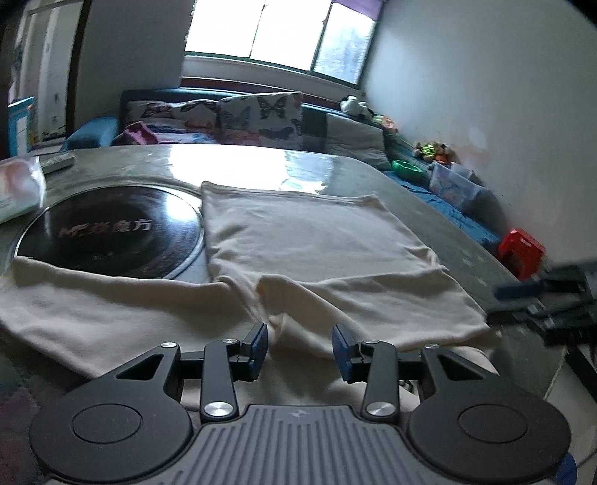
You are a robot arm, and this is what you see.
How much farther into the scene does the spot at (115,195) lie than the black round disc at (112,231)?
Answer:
About 5.9 centimeters
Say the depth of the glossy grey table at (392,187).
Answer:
About 63.0 centimeters
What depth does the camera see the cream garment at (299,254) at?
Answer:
About 28.9 centimeters
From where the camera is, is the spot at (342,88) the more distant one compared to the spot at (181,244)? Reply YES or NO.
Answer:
YES
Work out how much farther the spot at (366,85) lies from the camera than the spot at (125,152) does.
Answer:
About 237.9 centimeters
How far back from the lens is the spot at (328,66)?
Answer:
About 261.9 centimeters
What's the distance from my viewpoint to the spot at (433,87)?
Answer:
About 206.9 centimeters
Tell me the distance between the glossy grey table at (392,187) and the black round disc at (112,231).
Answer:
About 59.1 centimeters
